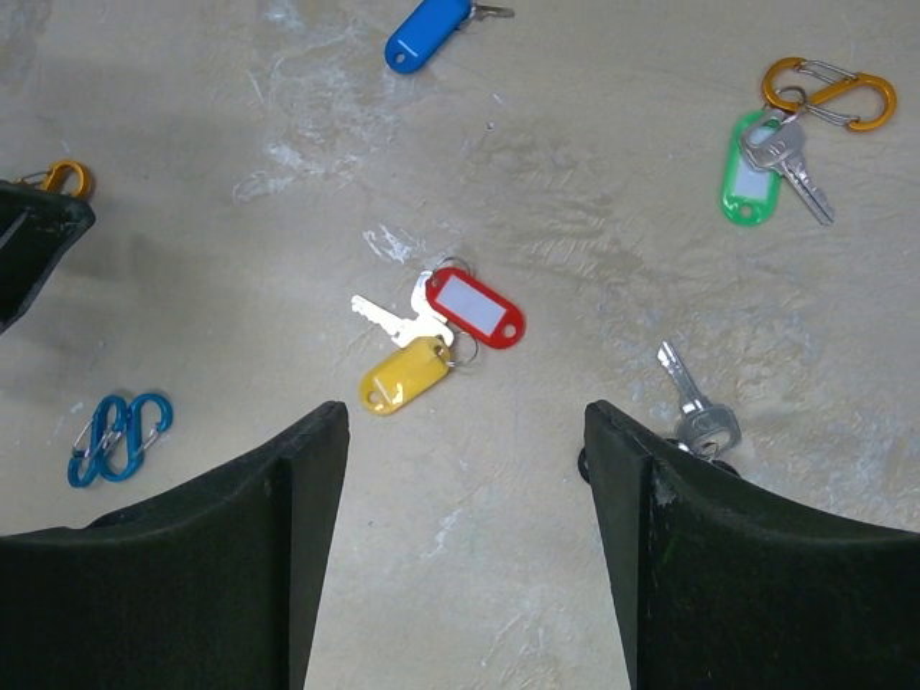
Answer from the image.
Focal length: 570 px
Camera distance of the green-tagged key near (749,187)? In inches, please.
9.4 in

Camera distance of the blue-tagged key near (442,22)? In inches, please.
10.2 in

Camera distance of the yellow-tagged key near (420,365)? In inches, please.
10.1 in

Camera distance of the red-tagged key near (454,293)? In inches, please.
10.1 in

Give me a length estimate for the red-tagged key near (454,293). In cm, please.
4.8 cm

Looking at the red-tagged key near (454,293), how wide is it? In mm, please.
21 mm

